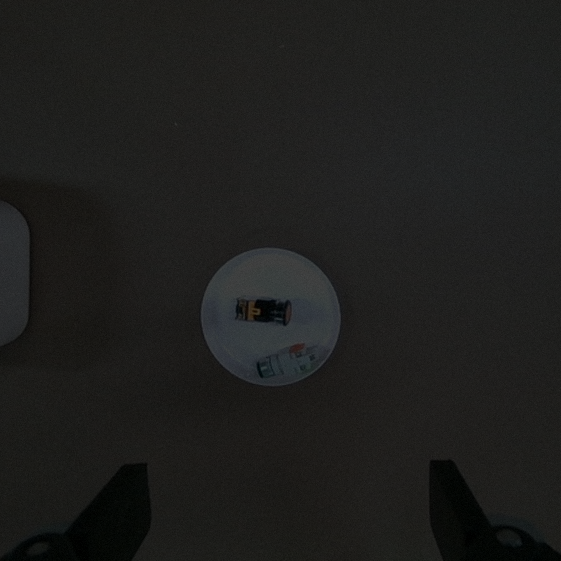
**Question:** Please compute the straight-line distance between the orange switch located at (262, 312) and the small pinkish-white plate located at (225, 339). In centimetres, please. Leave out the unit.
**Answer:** 8.1

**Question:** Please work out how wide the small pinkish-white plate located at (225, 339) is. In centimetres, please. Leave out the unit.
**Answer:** 18.7

